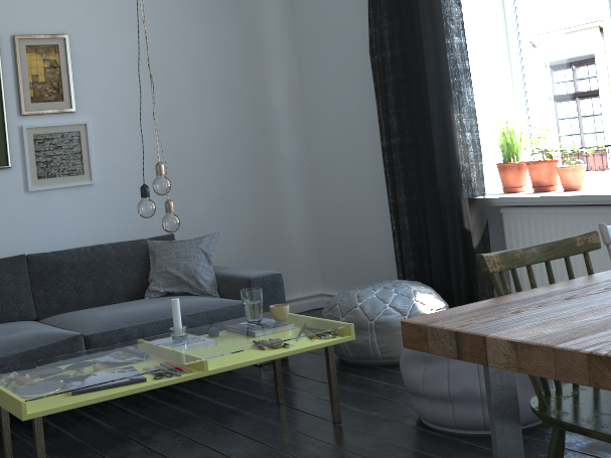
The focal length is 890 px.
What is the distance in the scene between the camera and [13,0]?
5.21 m

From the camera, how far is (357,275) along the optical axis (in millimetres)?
6185

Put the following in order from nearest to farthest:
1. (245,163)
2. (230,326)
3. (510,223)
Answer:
(510,223)
(245,163)
(230,326)

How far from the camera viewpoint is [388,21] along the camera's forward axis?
210 inches

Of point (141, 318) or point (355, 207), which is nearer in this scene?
point (141, 318)

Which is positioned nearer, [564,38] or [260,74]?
[564,38]

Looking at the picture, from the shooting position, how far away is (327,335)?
372 cm

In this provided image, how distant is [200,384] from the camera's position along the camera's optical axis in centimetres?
465

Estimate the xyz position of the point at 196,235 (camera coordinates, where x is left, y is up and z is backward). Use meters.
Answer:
(0.73, -0.04, -5.97)

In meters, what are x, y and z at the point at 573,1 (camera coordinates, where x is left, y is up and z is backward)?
(-1.51, 1.28, -5.01)

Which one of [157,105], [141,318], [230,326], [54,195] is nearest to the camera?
[141,318]

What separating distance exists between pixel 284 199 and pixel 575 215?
2286 millimetres

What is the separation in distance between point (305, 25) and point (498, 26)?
1.48m

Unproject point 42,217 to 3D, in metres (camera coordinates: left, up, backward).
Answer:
(1.61, 0.06, -5.35)

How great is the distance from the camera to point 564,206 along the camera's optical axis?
472 cm

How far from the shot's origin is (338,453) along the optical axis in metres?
3.43

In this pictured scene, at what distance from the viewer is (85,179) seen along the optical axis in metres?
5.49

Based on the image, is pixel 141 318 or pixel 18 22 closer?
pixel 141 318

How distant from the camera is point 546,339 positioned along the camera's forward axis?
179 centimetres

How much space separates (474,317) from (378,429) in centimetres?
173

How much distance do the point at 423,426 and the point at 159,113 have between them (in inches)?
118

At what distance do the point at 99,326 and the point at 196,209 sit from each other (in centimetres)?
169

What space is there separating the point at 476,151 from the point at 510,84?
0.73 metres
